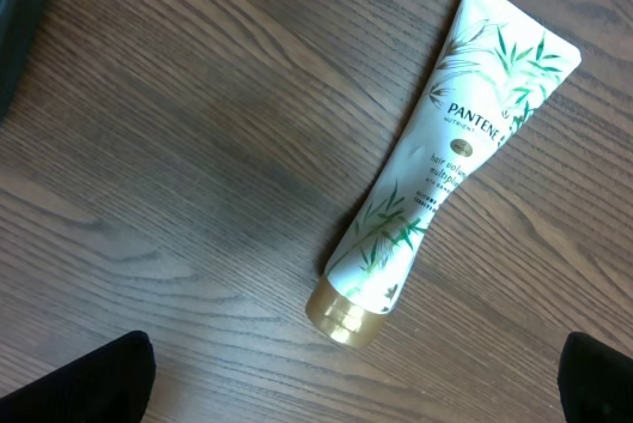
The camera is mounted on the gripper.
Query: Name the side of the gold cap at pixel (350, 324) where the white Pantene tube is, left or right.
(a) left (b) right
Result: (b)
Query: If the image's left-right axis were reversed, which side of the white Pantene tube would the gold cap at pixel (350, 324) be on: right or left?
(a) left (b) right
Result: (b)
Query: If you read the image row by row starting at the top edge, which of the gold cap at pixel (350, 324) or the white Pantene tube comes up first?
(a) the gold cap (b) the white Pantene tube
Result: (b)
